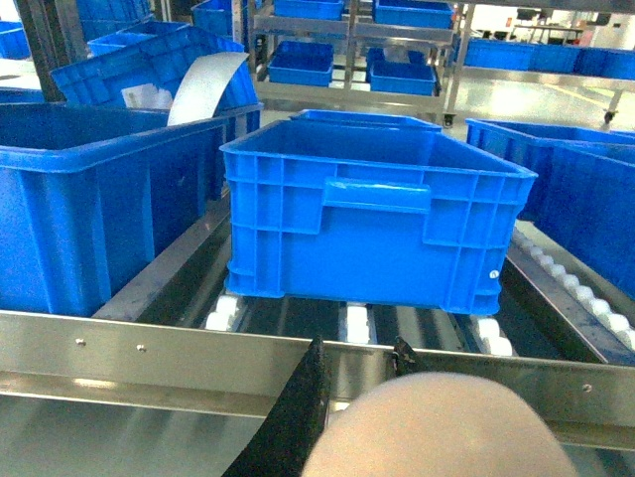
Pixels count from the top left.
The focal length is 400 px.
Quick check: how far is the point at <238, 161> from the tray located at <369, 250>? Measure in m. Just the number.
0.160
What depth does the camera see the tray located at <369, 250> at? Measure in m. Just the number.
0.421
Camera-to-point at <354, 171> range? Measure in m. Just the number.
0.383
Which of these is closer to the viewer: the point at <3, 230> or the point at <445, 449>?
point at <445, 449>
